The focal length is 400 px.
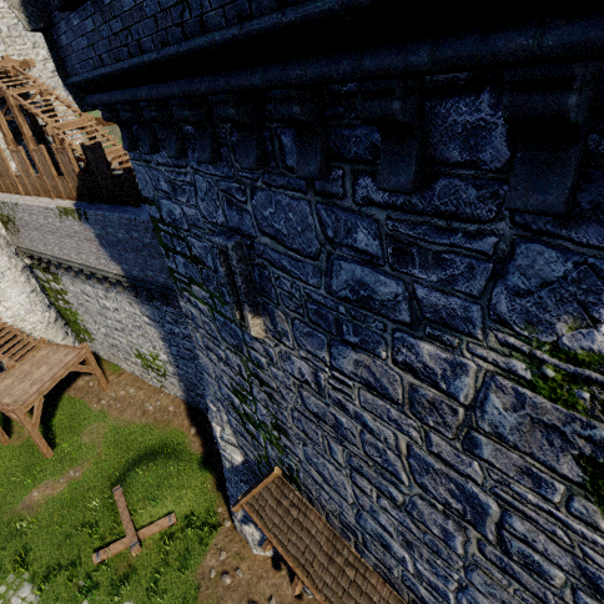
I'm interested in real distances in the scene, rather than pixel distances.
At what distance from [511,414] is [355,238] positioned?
208cm

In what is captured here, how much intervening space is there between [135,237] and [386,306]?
11.0m

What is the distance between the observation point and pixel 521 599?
4871mm

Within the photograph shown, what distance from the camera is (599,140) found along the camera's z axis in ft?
7.44

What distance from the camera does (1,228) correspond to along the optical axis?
1933 cm

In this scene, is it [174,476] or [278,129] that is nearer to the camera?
[278,129]

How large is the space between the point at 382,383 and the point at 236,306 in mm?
2901

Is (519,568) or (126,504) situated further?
(126,504)

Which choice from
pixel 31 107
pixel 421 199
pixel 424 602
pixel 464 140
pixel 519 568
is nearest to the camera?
pixel 464 140

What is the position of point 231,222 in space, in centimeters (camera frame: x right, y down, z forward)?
(-106, -119, 580)

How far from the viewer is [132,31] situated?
438 cm

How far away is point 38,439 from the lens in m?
16.8

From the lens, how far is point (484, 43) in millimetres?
2043

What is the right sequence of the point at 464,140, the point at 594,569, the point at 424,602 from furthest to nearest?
1. the point at 424,602
2. the point at 594,569
3. the point at 464,140

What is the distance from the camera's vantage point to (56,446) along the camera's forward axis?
18.1 metres

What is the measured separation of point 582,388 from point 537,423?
1.93ft

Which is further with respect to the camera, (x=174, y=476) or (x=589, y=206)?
(x=174, y=476)

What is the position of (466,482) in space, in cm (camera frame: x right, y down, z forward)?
(175, 193, 459)

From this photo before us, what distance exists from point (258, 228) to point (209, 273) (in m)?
2.43

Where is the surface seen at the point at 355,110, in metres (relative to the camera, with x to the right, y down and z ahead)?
(0.43, -1.61, 3.30)

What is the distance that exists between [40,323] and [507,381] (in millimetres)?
23480

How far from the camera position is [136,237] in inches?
504

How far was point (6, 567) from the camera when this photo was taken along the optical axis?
552 inches
